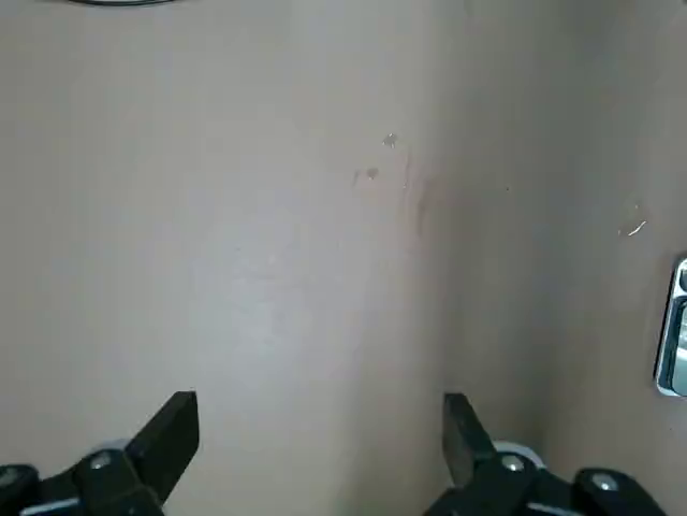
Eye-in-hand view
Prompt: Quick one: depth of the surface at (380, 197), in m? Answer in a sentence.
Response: It's about 0.591 m away.

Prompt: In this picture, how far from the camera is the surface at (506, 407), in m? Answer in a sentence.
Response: The camera is 0.630 m from the surface at (506, 407).

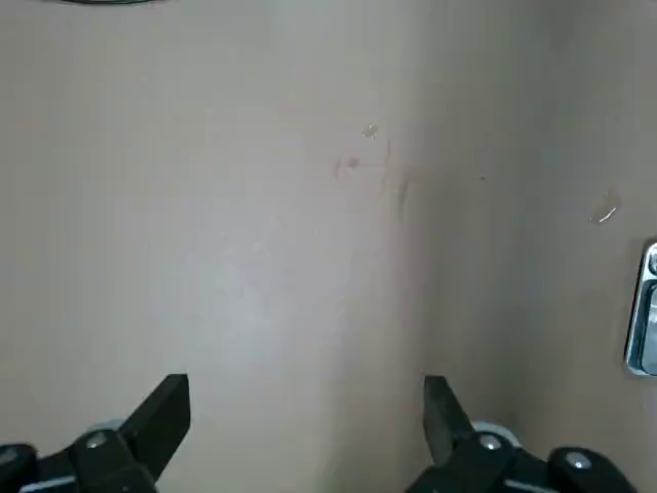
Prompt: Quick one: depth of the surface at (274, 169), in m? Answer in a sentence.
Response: It's about 0.589 m away.

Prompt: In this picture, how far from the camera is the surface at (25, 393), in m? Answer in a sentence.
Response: The camera is 0.655 m from the surface at (25, 393).

